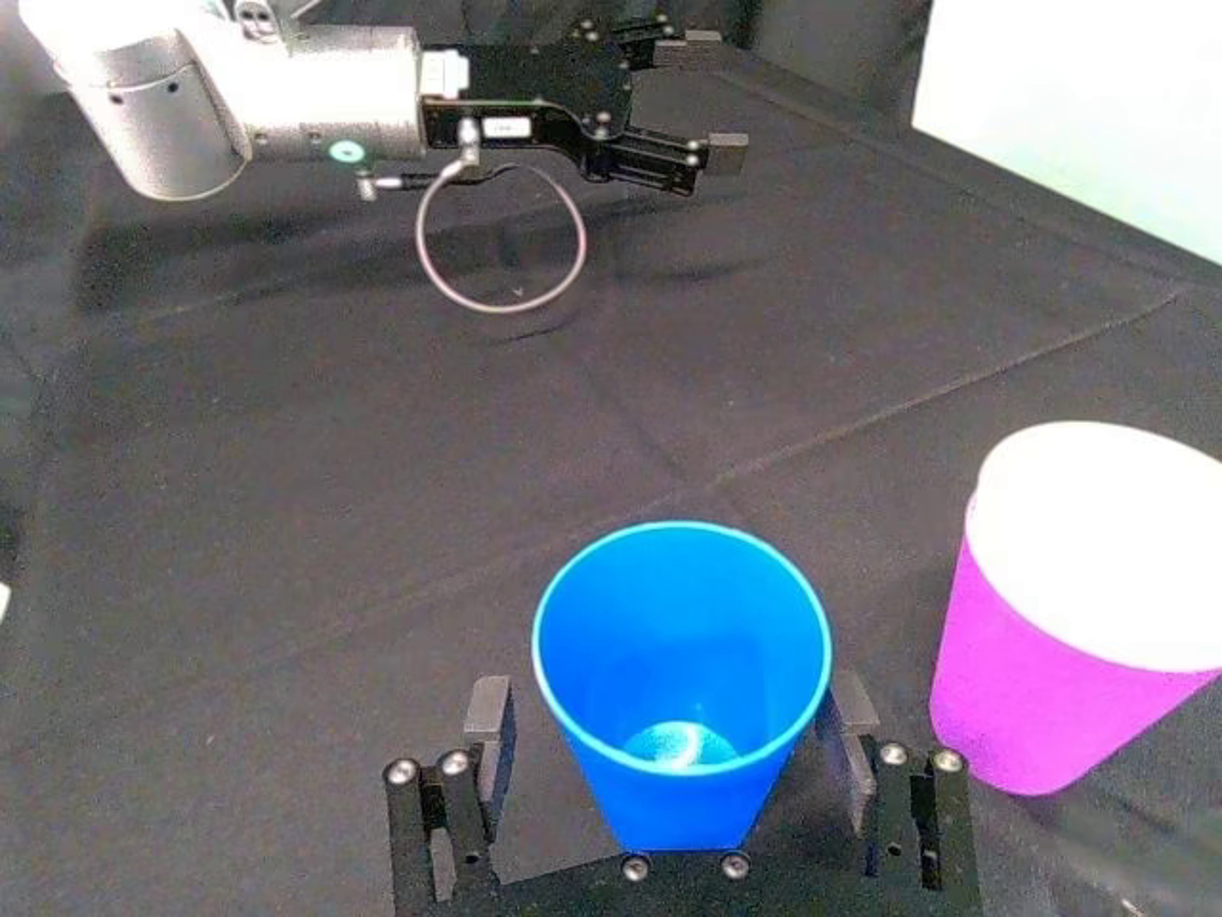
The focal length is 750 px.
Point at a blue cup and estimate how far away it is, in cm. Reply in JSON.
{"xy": [680, 648], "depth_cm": 21.0}
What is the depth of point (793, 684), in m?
0.177
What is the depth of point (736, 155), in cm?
34.3
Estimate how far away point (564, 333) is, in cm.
39.5
